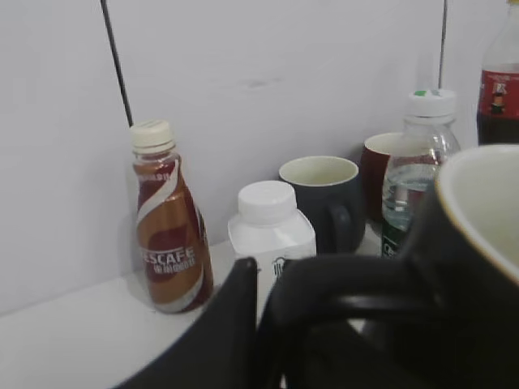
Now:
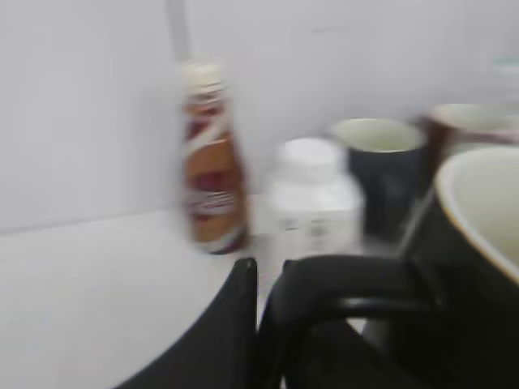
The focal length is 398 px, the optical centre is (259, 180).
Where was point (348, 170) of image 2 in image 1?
[297, 207]
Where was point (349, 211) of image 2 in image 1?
[309, 244]
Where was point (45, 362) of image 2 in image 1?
out of view
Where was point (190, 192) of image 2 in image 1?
[151, 252]
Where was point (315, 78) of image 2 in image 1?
[253, 128]
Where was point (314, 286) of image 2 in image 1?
on the gripper
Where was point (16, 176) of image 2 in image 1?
out of view
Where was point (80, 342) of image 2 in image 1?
out of view
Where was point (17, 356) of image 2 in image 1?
out of view
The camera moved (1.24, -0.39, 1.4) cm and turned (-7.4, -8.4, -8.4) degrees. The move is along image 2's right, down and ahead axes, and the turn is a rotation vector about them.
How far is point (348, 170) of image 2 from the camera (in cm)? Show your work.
Same point in image 1: (297, 207)
Lens distortion: small
Without the rotation = (297, 207) rotated by (7.4, 8.4, 8.4) degrees = (356, 165)
Parallax in x = 356 - 348 = 8 px, too small to triangulate
Depth by eye ≈ 34.2 cm
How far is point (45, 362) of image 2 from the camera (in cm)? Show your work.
Same point in image 1: out of view, so can't triangulate
Depth by eye ≈ 26.6 cm
